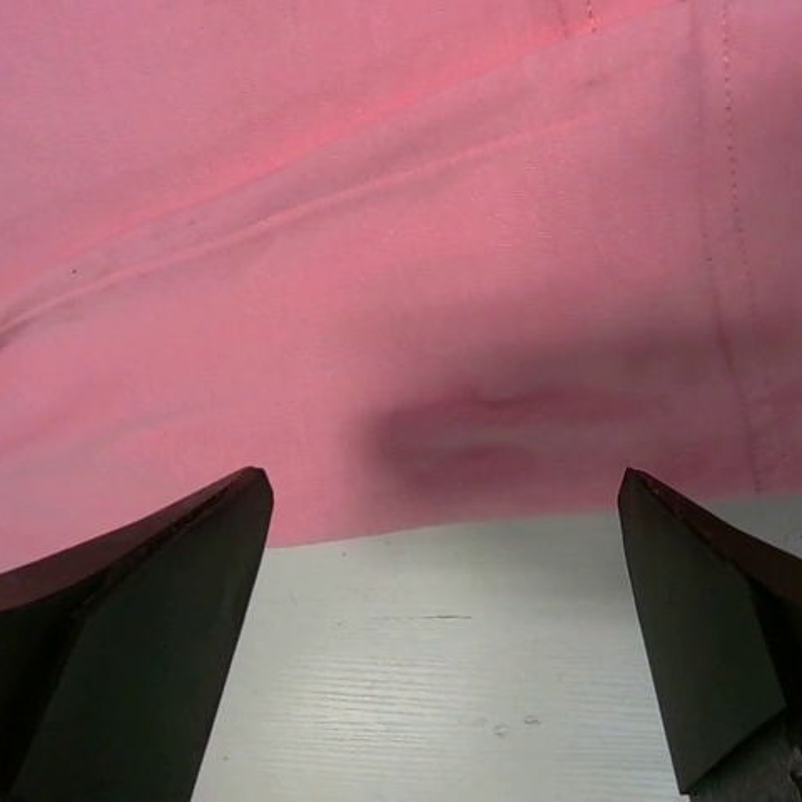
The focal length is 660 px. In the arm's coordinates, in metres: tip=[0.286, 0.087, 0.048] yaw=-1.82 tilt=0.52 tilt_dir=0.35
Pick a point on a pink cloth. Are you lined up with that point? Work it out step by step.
Pink cloth: pixel (428, 259)
Where the gripper would land: (490, 413)
Error right in the picture: about -0.018 m
Error up in the picture: about 0.042 m
Picture right, in the arm's axes = (cos(yaw), sin(yaw)) = (cos(-1.82), sin(-1.82)) = (-0.247, -0.969)
Picture up, in the arm's axes = (-sin(yaw), cos(yaw)) = (0.969, -0.247)
Move = error right * picture right + error up * picture up = -0.018 * (-0.247, -0.969) + 0.042 * (0.969, -0.247) = (0.045, 0.007) m
New position = tip + move = (0.286, 0.087) + (0.045, 0.007) = (0.331, 0.094) m
Length of the move = sqrt(0.045^2 + 0.007^2) = 0.046 m
Lined up (within 0.02 m)? 0.046 >= 0.02, so no
